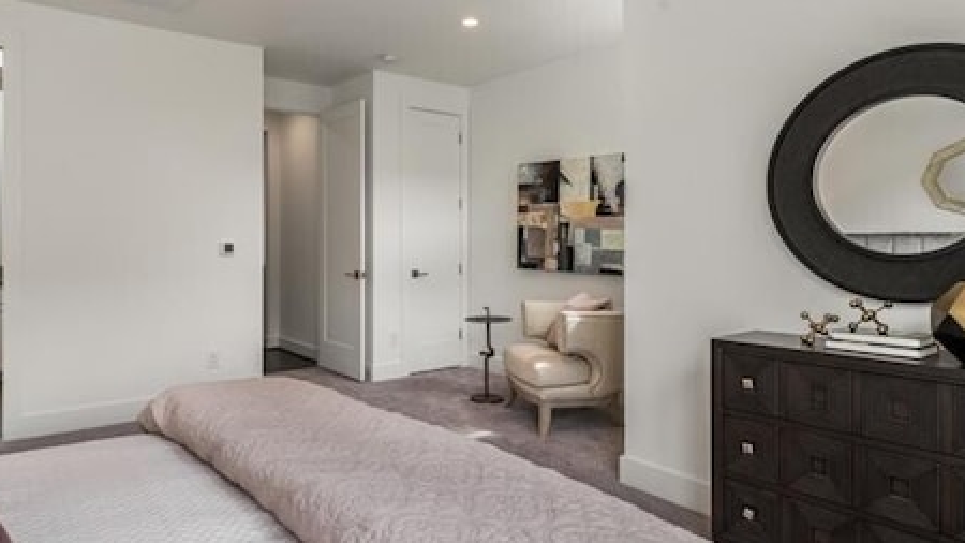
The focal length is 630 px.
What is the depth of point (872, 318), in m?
2.105
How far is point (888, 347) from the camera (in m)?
1.979
